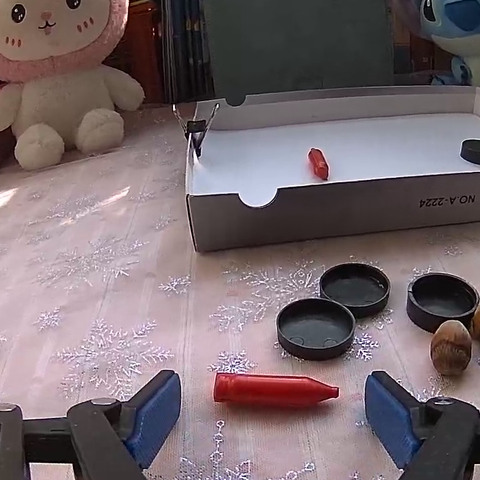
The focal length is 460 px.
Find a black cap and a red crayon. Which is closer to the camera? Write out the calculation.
Black cap: at (317, 328), depth ~ 19.7 cm
Red crayon: at (248, 390), depth ~ 16.1 cm
Comparison: 16.1 < 19.7
Closer to the camera: red crayon
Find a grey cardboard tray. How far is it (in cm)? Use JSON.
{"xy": [388, 143], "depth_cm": 38.1}
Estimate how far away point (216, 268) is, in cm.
24.2
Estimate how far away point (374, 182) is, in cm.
24.1
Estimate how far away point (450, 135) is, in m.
0.396
